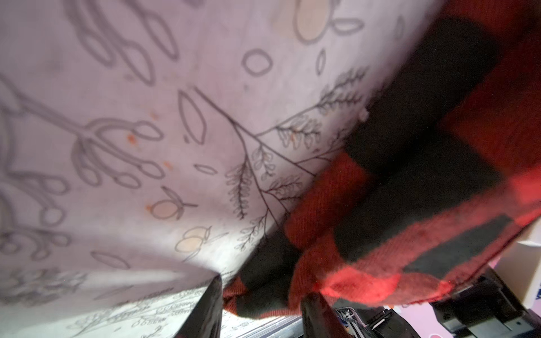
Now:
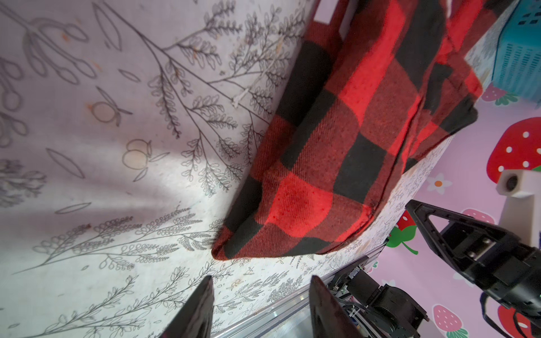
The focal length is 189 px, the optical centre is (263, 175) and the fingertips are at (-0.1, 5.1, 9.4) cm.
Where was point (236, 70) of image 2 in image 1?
[333, 145]
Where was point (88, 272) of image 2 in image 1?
[119, 331]
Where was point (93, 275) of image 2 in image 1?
[125, 332]
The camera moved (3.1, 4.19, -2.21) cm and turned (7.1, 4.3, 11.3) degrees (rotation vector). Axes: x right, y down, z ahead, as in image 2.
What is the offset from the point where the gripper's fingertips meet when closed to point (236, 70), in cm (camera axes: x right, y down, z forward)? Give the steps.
Match in image 1: (333, 145)
Lens distortion: small
Without the rotation = (333, 145) rotated by (-7.1, -4.3, -11.3) degrees = (312, 158)
Parallax in y = 158 - 70 = 88 px
Pixels from centre = 158 - 175 = -17 px
Depth = (focal length × move down - pixels from centre × move ahead) / parallax = (189 × 4.19 - (-17) × (-2.21)) / 88 = (791.91 - 37.57) / 88 = 754.34 / 88 = 8.6 cm
Right of the camera ≈ -1.2 cm
Down from the camera ≈ -4.5 cm
From the fingertips = (right, down, depth) - fingertips = (-1.2, -4.5, 8.6) - (-0.1, 5.1, 9.4) = (-1.1, -9.6, -0.8) cm
Between the fingers? no
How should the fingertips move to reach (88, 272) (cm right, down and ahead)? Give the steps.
Match in image 1: (119, 331)
Lens distortion: small
Without the rotation = (119, 331) rotated by (-7.1, -4.3, -11.3) degrees = (117, 421)
Parallax in y = 421 - 272 = 149 px
Pixels from centre = 421 - 175 = 246 px
Depth = (focal length × move down - pixels from centre × move ahead) / parallax = (189 × 4.19 - 246 × (-2.21)) / 149 = (791.91 - (-543.66)) / 149 = 1335.57 / 149 = 9.0 cm
Right of the camera ≈ -8.4 cm
Down from the camera ≈ 4.3 cm
From the fingertips = (right, down, depth) - fingertips = (-8.4, 4.3, 9.0) - (-0.1, 5.1, 9.4) = (-8.3, -0.8, -0.4) cm
Between the fingers? no
